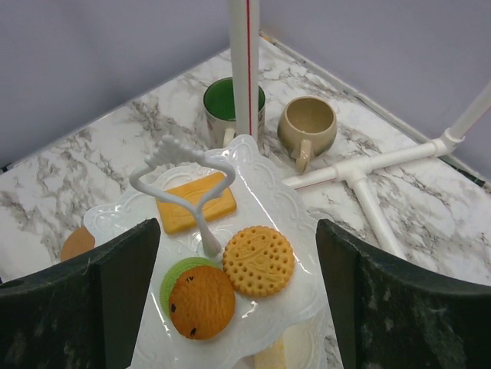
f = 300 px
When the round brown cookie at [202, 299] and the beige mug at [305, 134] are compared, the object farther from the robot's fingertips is the beige mug.
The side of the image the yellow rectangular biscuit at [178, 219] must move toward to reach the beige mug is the right.
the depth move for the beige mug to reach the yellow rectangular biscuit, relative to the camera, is closer
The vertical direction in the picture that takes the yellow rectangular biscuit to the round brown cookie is down.
